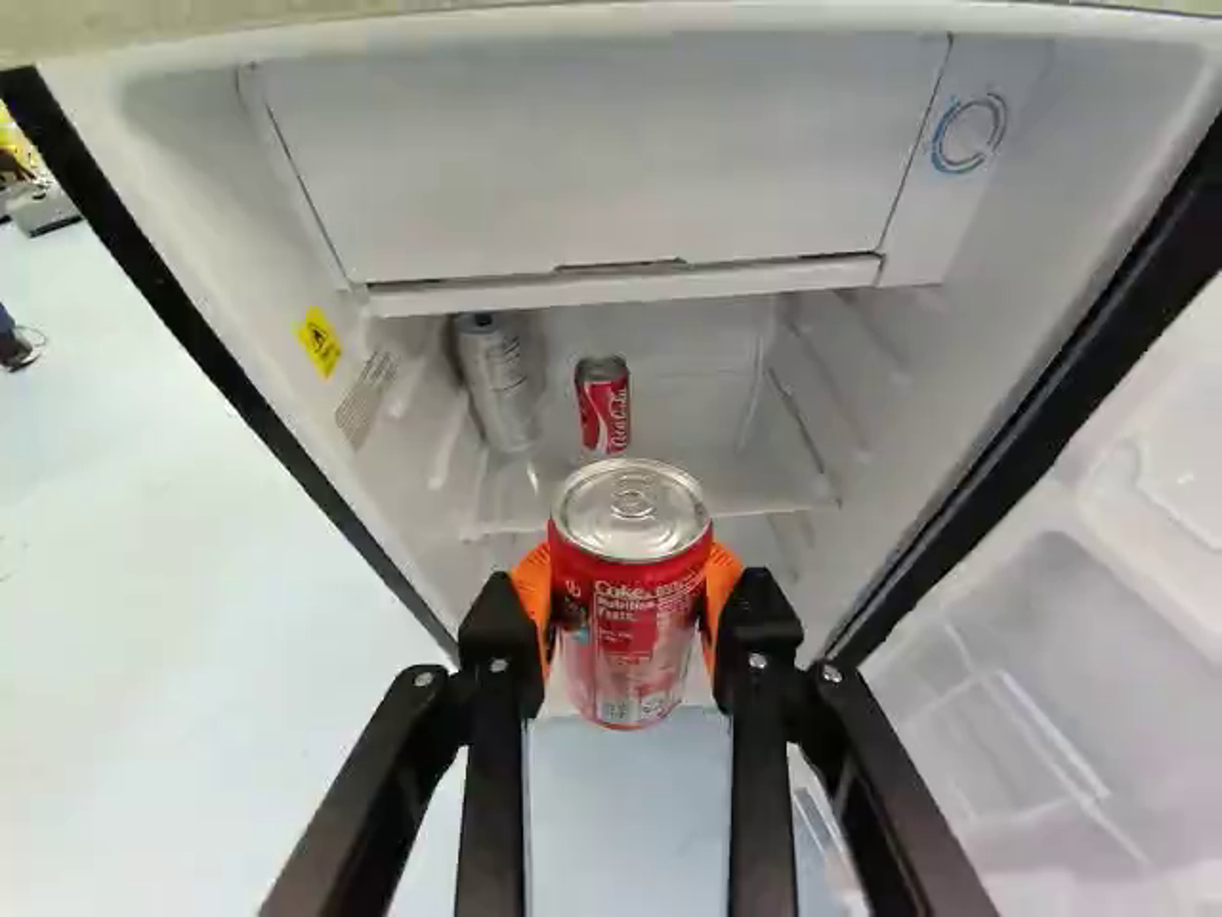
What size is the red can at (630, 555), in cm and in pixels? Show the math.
Actual size ≈ 9.5 cm
Edge pixels: (630, 459), (630, 728)
Size in the image = 728 − 459 = 269 px
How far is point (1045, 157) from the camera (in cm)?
22.4
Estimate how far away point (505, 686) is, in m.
0.119
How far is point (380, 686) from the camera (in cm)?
74.0
